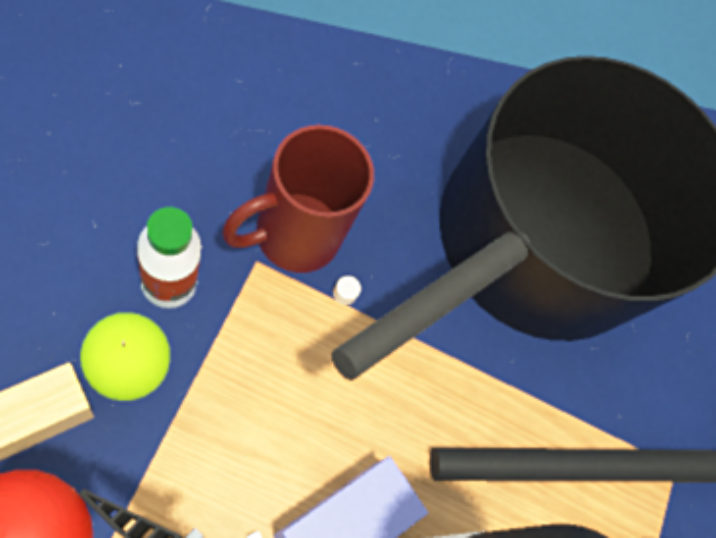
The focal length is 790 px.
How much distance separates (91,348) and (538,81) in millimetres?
397

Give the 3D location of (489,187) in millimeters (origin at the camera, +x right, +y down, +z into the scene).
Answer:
(93, -58, 574)

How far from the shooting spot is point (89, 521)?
0.380 m

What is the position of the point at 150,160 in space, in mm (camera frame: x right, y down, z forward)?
(-172, -90, 641)

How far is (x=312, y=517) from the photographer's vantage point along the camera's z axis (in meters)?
0.520

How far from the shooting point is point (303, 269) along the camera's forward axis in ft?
2.066

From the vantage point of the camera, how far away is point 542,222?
2.296ft

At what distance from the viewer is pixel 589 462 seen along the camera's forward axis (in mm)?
607

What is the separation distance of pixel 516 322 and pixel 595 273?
95 millimetres

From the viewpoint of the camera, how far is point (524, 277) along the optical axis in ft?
1.924

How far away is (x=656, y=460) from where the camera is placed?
62.0 cm

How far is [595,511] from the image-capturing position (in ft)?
2.039

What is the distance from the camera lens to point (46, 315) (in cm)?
57.7

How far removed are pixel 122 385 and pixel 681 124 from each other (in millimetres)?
477

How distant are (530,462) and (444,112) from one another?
315 mm

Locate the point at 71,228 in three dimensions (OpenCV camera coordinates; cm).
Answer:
(-22.5, -3.1, 60.5)
